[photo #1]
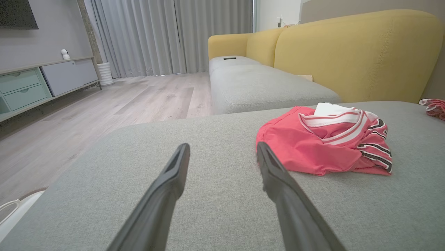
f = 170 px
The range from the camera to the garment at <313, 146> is 0.27 metres.
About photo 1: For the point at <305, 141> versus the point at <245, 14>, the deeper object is the point at <245, 14>.
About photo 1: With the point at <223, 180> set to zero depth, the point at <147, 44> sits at 3.15 metres.
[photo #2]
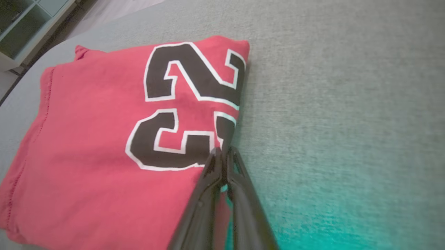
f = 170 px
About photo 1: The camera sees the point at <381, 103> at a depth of 0.54 metres.
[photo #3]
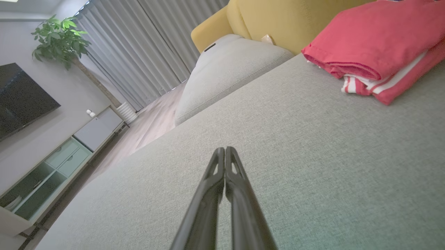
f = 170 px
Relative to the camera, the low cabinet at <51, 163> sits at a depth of 1.74 metres.
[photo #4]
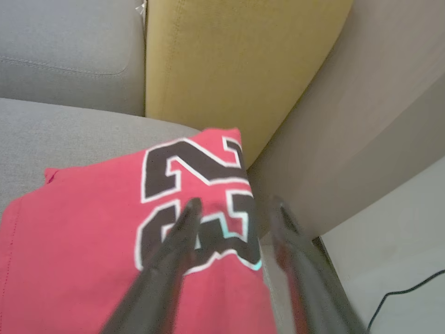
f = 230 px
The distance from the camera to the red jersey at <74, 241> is 0.16 metres.
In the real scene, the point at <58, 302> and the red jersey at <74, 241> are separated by 0.04 metres, point to point.
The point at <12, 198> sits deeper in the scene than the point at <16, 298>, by 0.07 metres.
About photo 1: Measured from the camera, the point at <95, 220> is 0.22 metres away.
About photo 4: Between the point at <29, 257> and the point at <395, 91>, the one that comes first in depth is the point at <29, 257>.
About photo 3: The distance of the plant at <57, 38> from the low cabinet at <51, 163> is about 1.97 metres.
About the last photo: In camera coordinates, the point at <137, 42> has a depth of 0.60 metres.
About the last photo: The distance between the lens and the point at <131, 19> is 0.65 metres.
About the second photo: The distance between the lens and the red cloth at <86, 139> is 0.12 metres.
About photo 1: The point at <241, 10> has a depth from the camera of 3.29 metres.
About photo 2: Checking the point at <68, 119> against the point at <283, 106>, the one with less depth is the point at <283, 106>.
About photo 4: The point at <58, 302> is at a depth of 0.14 metres.
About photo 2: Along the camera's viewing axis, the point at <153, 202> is 0.09 metres out.
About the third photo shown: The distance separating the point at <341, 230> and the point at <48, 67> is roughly 3.82 metres.
